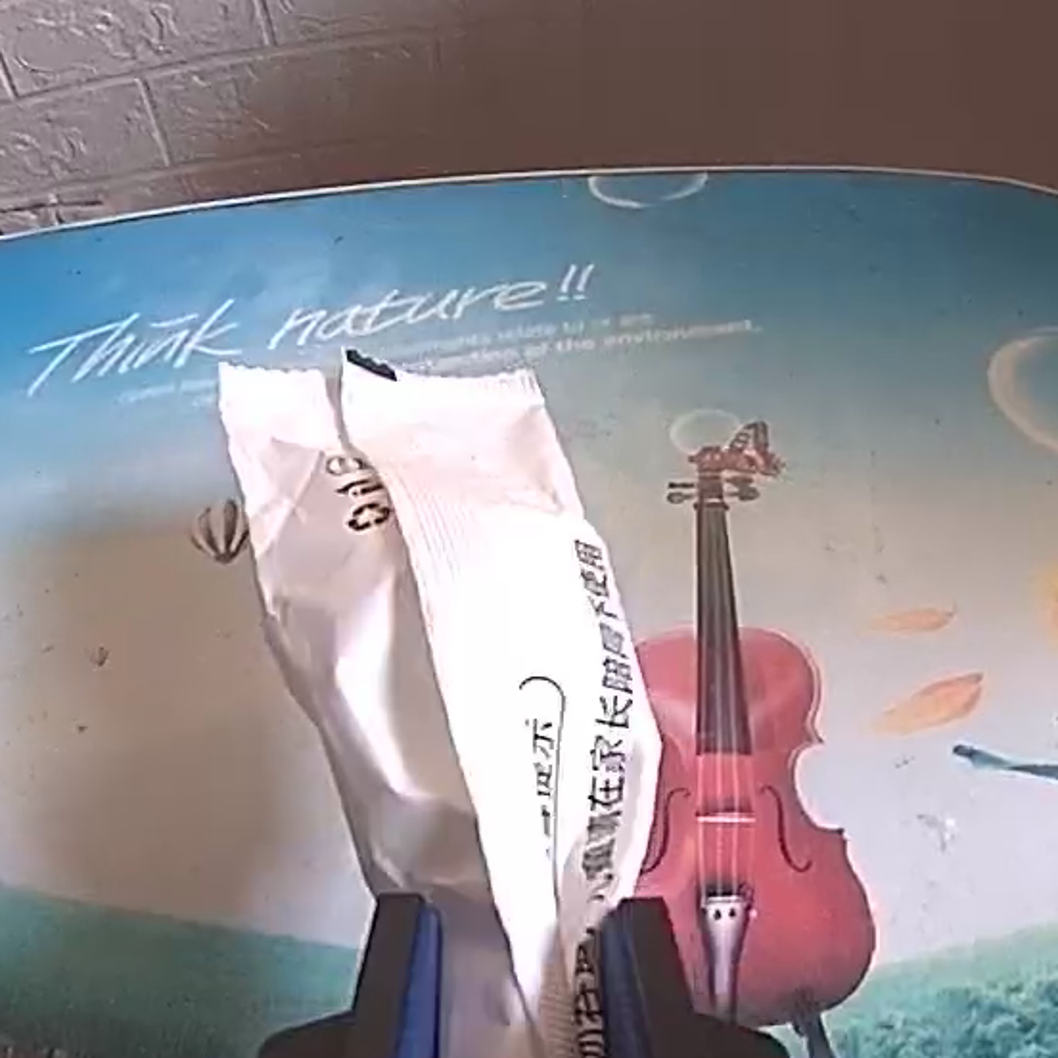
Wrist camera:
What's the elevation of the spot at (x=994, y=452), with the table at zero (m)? Its height is 0.000 m.
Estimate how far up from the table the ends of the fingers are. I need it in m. I'd estimate 0.043 m.
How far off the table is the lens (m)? The camera is at 0.164 m.
